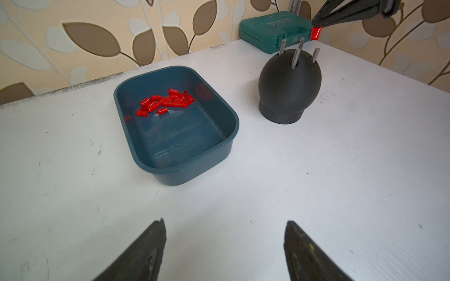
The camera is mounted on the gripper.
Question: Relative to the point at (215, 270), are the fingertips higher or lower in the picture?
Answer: higher

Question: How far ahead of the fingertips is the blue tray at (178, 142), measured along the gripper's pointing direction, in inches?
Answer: 8.1

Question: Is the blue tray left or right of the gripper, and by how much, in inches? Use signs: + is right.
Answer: -3.5

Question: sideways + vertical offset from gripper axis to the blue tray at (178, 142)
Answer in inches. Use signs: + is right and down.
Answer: [-3.5, 2.1]

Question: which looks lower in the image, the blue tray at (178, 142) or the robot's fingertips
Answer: the robot's fingertips

